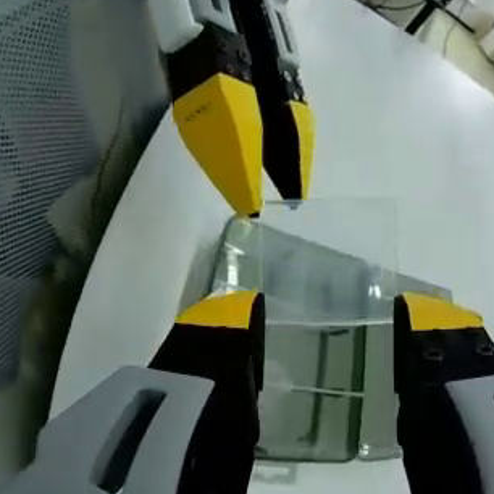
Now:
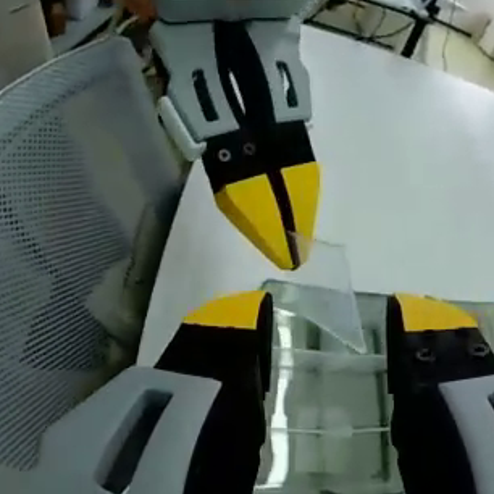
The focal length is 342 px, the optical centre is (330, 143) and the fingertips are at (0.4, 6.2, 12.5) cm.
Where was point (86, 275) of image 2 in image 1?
[52, 184]
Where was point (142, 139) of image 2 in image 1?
[135, 55]
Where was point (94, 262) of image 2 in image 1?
[62, 172]
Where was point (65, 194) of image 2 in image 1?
[49, 90]
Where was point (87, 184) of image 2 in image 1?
[72, 85]
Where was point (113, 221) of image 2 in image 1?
[89, 133]
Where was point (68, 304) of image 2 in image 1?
[30, 212]
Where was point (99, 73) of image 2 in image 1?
out of view
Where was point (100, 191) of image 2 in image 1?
[83, 96]
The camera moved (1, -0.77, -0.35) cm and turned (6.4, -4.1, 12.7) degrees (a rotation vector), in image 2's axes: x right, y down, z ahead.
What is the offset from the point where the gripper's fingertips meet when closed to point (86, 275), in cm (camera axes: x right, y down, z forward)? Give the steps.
Same point in image 1: (52, 184)
Lens distortion: too large to triangulate
Depth ≈ 18.7 cm
Right of the camera ≈ -17.7 cm
Down from the camera ≈ 9.6 cm
From the fingertips = (right, down, depth) − fingertips = (-17.7, 9.6, 18.7) − (0.4, 6.2, 12.5) = (-18.1, 3.4, 6.2) cm
Between the fingers? no
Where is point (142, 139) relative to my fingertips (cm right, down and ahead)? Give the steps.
Same point in image 1: (135, 55)
Lens distortion: too large to triangulate
Depth ≈ 25.8 cm
Right of the camera ≈ -15.8 cm
Down from the camera ≈ -0.3 cm
From the fingertips = (right, down, depth) − fingertips = (-15.8, -0.3, 25.8) − (0.4, 6.2, 12.5) = (-16.2, -6.5, 13.3) cm
Between the fingers? no
